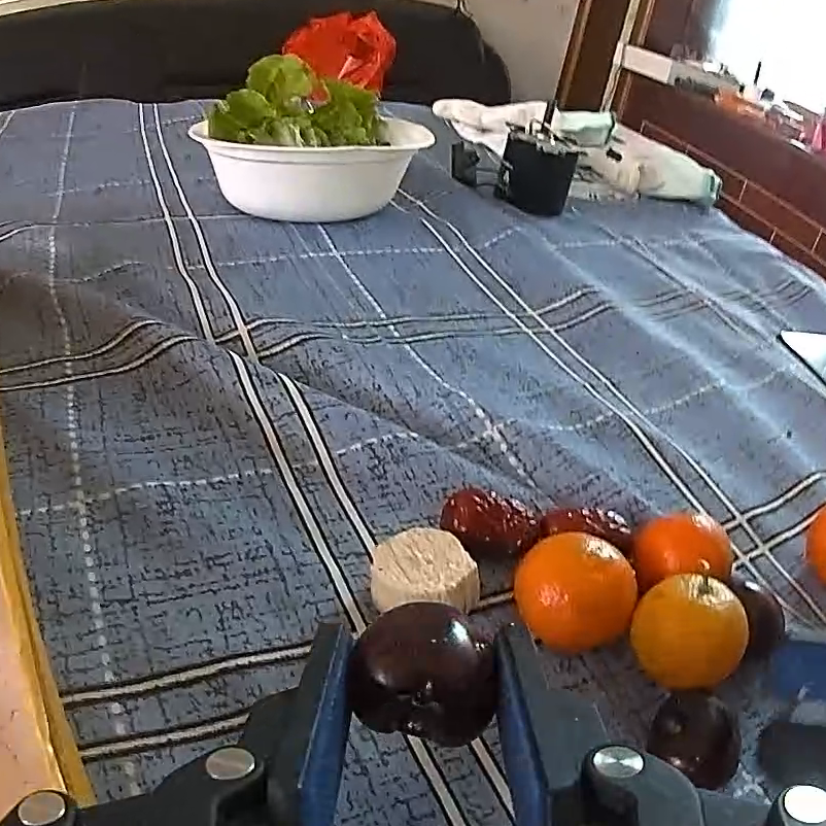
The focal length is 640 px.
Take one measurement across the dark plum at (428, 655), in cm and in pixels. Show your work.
True size ≈ 2.5 cm
Opposite edges: (412, 735), (439, 603)
Size in the image = √((439 - 412)² + (735 - 603)²) = 135 px
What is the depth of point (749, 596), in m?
0.18
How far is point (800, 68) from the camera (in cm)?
104.8
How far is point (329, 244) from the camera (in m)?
0.33
